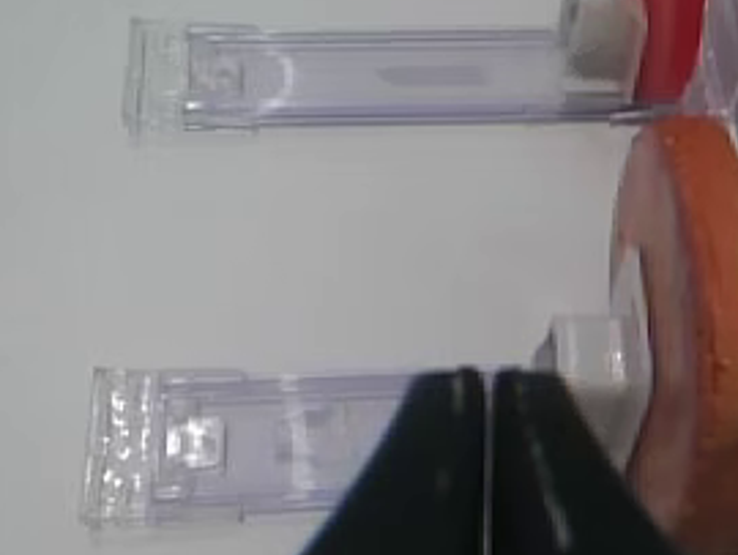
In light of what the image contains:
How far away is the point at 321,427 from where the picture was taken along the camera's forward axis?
344mm

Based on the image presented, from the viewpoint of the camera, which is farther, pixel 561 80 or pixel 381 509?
pixel 561 80

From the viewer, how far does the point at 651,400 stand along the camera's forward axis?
0.279 metres

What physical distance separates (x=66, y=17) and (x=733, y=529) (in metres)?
0.259

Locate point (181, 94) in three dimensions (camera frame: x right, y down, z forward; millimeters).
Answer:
(-55, -54, 398)

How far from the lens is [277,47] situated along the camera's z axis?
405mm

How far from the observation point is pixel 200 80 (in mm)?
400

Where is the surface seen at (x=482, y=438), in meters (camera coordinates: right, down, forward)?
(0.009, 0.012, 0.103)

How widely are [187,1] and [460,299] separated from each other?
136 millimetres

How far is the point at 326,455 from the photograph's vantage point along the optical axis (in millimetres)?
340

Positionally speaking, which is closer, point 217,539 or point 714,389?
point 714,389

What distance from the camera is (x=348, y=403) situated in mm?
346

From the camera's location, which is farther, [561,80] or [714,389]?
[561,80]

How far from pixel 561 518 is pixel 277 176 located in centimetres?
29.7

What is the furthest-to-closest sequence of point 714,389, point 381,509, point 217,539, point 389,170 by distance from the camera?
point 389,170 → point 217,539 → point 714,389 → point 381,509

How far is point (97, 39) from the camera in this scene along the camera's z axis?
0.411 metres

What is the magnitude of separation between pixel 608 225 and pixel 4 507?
16.9 centimetres

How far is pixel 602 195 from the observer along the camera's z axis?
37.3 cm

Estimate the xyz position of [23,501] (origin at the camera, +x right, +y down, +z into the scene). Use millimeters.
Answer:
(-82, 53, 340)

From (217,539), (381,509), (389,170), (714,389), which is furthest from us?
(389,170)

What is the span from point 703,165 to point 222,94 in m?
0.176

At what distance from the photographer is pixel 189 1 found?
1.369ft

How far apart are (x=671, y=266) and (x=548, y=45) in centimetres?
15.1
